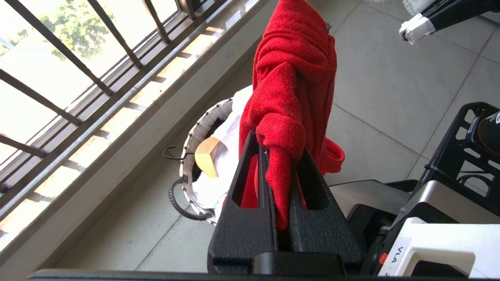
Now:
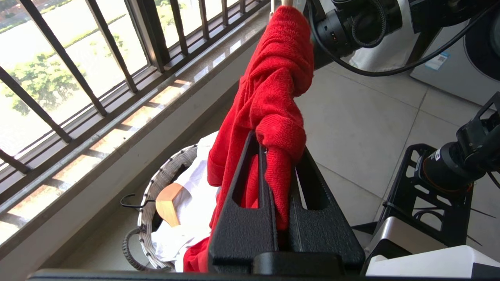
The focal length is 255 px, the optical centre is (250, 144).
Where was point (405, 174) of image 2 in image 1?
[455, 136]
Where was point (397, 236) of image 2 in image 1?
[436, 200]
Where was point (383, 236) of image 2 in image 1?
[421, 199]
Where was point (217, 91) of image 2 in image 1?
[250, 37]
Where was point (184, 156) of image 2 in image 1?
[219, 110]
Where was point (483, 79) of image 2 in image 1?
out of view
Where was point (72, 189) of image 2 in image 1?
[118, 140]
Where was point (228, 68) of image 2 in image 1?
[261, 11]
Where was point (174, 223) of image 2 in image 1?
[212, 175]
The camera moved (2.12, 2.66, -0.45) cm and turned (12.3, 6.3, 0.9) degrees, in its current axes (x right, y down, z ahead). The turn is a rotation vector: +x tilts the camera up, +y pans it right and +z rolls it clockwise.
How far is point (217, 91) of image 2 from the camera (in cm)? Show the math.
Match in image 1: (250, 37)
Lens distortion: small
Corrected for the turn = (250, 37) rotated by (-12.3, -6.3, -0.9) degrees = (221, 97)
Parallax in y = 97 − 91 = 6 px, too small to triangulate
Estimated depth ≈ 117.2 cm
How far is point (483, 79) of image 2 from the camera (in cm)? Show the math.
Match in image 1: out of view, so can't triangulate
Estimated depth ≈ 120.6 cm
